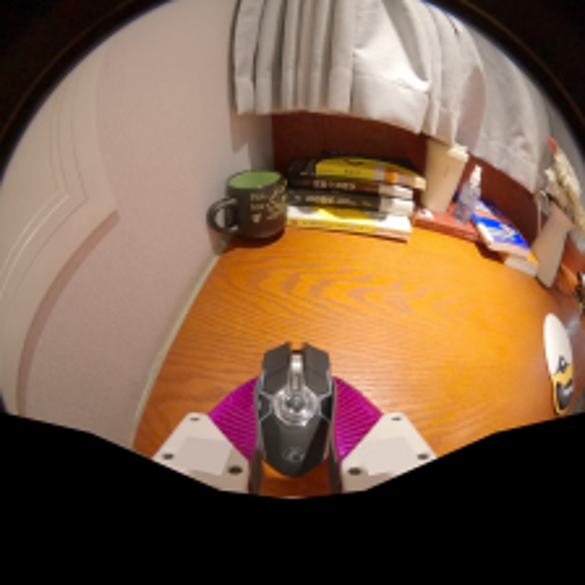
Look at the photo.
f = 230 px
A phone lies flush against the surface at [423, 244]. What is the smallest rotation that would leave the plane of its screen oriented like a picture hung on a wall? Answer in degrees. 90 deg
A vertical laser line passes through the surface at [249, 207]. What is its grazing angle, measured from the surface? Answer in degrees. 7 deg
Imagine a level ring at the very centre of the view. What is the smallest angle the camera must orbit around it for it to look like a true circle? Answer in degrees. 41 deg
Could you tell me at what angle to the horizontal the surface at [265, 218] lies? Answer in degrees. 89 deg
